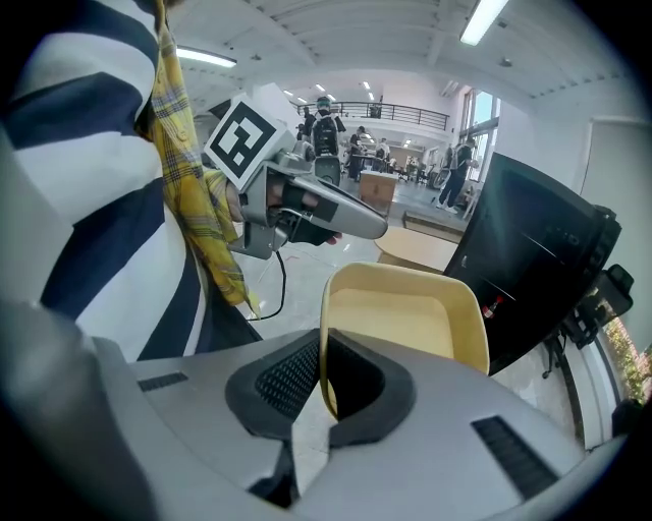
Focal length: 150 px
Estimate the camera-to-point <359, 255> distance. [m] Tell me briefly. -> In camera coordinates, point <359, 255> has a depth of 1.345 meters.
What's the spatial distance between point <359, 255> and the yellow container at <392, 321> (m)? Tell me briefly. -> Straight-line distance, point <359, 255> to the yellow container at <392, 321>: 1.226 meters.
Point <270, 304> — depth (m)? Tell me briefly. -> The range from the camera to point <270, 304> is 0.911 meters.
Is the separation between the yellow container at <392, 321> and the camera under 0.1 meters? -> no
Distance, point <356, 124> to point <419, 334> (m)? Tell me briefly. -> The 3D distance between point <356, 124> and point <419, 334> comes to 4.146 meters.
